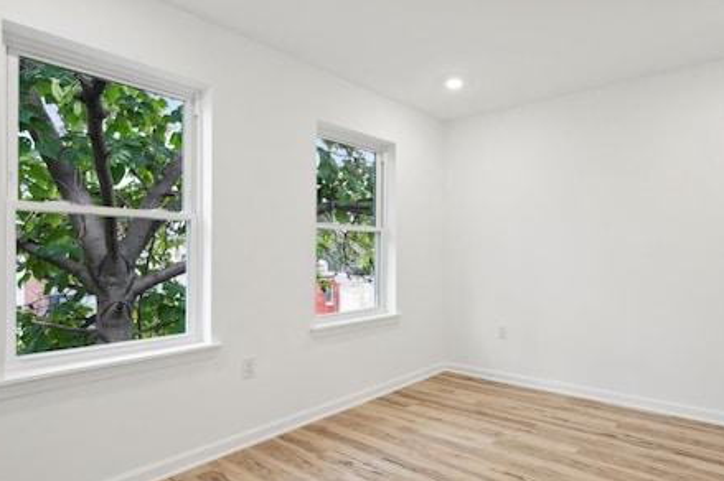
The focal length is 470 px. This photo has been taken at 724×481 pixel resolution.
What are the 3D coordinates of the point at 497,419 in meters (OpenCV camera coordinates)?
(0.96, 1.26, 3.20)

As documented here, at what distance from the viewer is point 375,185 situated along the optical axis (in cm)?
412

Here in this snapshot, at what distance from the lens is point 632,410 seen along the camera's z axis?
3.27 metres

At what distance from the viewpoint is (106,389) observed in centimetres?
234

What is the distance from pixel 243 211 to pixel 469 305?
241 cm

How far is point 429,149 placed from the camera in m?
4.44

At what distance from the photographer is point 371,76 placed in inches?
141

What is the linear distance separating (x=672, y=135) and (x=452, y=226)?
6.46 ft

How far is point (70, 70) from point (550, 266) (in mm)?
3477

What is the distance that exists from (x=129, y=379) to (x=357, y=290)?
188 centimetres

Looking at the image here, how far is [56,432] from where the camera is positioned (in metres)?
2.18

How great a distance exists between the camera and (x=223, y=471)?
254cm

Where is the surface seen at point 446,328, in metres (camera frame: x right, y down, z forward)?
(0.85, 0.88, 4.59)

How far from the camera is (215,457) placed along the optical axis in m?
2.70

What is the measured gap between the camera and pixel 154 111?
2732 millimetres

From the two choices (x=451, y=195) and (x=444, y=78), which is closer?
(x=444, y=78)

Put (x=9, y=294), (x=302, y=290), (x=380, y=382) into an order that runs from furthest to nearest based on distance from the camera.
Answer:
1. (x=380, y=382)
2. (x=302, y=290)
3. (x=9, y=294)

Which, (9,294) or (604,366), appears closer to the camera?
(9,294)

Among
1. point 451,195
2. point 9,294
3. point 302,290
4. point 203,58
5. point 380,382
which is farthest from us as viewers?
point 451,195

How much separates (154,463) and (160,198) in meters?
1.40

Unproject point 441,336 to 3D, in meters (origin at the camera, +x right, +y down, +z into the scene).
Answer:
(0.80, 0.95, 4.55)

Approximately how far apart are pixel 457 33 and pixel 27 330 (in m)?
2.73
